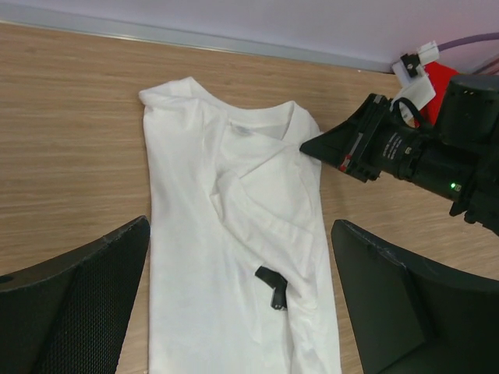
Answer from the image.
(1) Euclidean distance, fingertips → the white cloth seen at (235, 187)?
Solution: about 24.0 cm
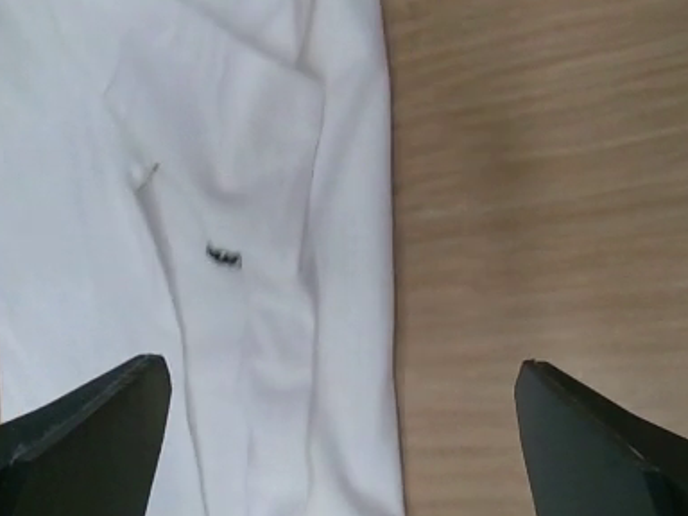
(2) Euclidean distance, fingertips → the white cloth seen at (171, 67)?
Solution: about 21.6 cm
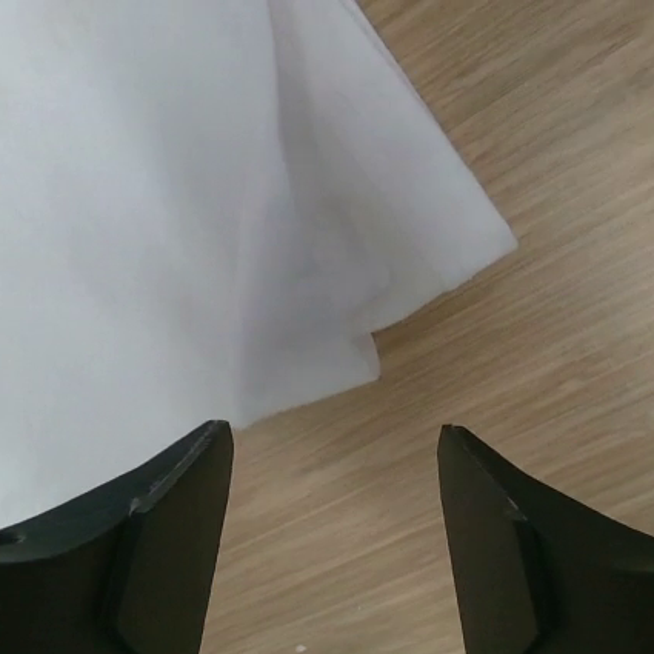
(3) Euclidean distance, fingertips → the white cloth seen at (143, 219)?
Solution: about 9.0 cm
